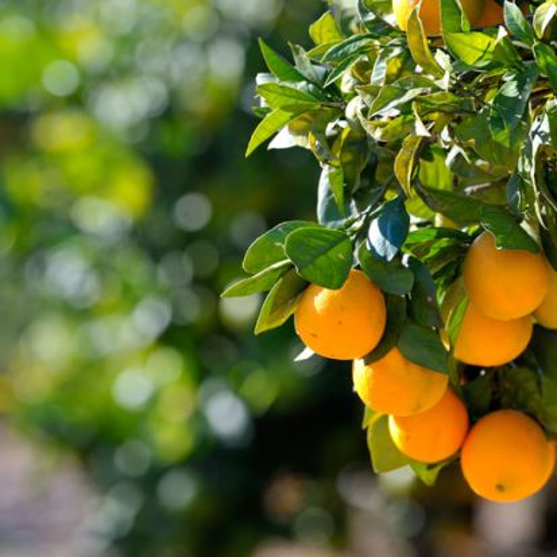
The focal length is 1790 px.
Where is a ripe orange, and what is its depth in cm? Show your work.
Pixel: (397, 385)
Endpoints: (352, 378), (443, 391)
Size in the image = sqrt((443 - 352)**2 + (391 - 378)**2) = 92 px
True size ~ 6.6 cm
Depth = focal length * true size / size in the image = 1790 * 6.6 / 92 = 128.4 cm
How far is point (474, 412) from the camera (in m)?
1.466
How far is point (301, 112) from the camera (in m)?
1.315
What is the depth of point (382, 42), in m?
1.301
